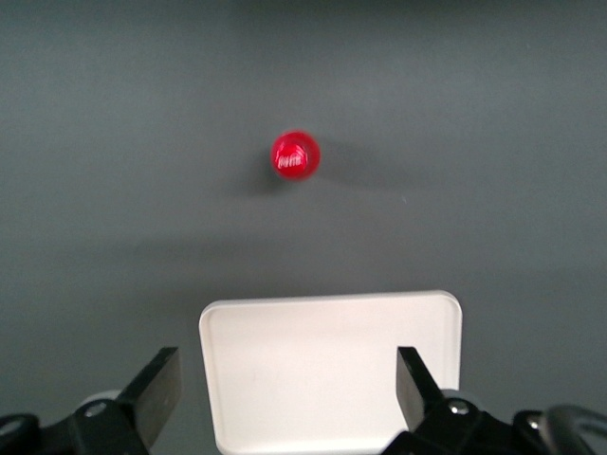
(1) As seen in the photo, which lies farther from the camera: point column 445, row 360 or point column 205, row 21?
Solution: Point column 445, row 360 lies farther out.
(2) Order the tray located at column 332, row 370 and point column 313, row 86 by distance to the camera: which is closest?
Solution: Point column 313, row 86 is closest.
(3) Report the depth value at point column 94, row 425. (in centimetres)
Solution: It's 9.1 cm away.
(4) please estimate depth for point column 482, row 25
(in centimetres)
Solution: 44.4 cm from the camera.
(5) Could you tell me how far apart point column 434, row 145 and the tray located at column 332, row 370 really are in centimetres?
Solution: About 35.4 cm apart.
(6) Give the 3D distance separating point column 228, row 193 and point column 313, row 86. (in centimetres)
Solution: About 17.8 cm.
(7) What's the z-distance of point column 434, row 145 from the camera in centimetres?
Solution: 47.7 cm, roughly.
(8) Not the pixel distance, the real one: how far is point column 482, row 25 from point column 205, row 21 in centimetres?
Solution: Approximately 34.0 cm.
